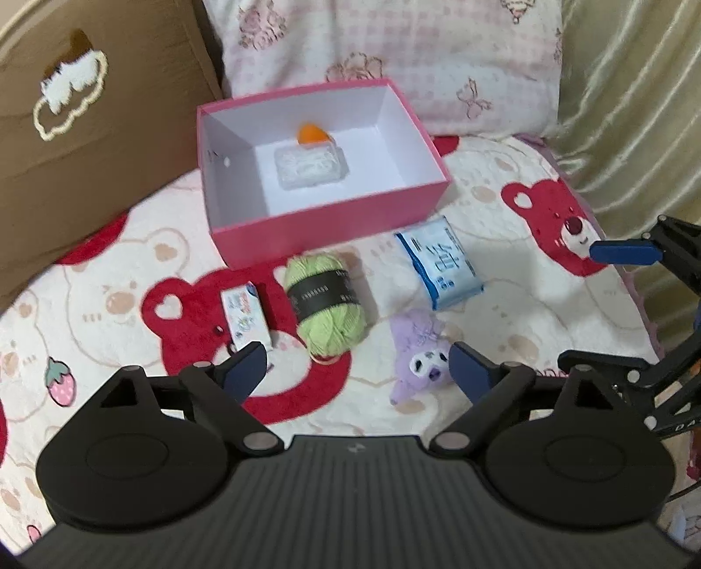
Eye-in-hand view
The blue-white packet at (440, 267) is at a depth of 420 mm.
The scene depth at pixel (431, 122) is 519 mm.
Judging by eye, pixel (460, 213) is 483 mm from the camera.
The camera sees the small white carton at (247, 317) at a depth of 365 mm.
